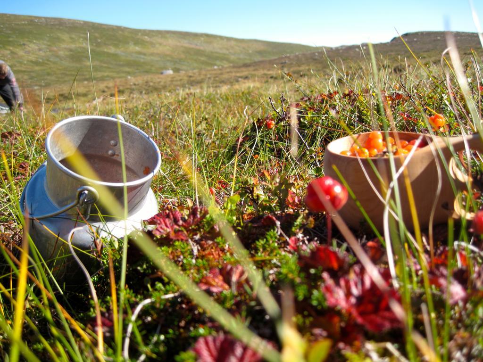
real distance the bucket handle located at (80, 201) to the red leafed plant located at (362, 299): 0.289 meters
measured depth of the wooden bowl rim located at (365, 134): 0.482 meters
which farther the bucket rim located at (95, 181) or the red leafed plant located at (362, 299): the bucket rim
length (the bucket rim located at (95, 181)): 0.119 meters
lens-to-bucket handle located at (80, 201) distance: 0.477 meters
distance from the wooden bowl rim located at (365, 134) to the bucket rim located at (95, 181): 0.265 meters
